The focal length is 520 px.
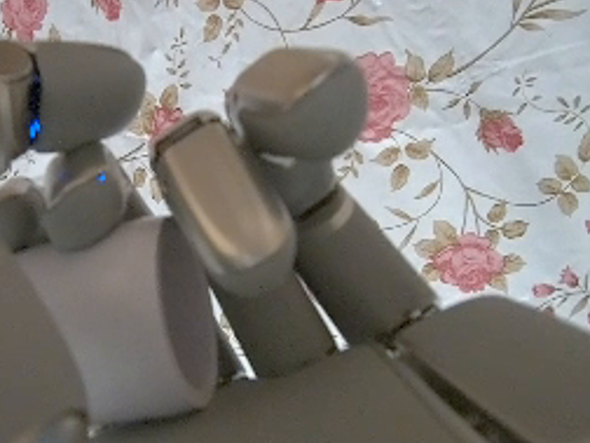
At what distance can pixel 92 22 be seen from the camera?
0.530 metres

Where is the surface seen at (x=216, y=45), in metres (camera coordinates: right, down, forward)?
(-0.083, -0.165, 0.543)

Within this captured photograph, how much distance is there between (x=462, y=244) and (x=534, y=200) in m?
0.070

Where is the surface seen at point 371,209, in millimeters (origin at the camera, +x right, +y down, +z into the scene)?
(69, -10, 577)

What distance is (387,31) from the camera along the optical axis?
0.549 metres

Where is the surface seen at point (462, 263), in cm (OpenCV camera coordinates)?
(15.5, 4.1, 59.1)

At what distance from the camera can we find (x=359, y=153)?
1.869 ft

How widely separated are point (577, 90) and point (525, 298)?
18.2 centimetres

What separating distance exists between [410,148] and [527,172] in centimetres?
10.4

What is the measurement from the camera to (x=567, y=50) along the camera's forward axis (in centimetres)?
56.2

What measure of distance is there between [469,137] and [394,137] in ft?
0.214

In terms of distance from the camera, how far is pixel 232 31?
1.776 ft

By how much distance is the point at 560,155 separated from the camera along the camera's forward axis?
0.578 meters

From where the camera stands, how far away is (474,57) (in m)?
0.558

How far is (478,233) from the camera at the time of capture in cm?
58.6

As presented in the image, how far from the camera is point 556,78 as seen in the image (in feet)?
1.856

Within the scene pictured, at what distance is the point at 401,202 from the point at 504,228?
0.311ft

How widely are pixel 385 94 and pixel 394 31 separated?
0.174 feet
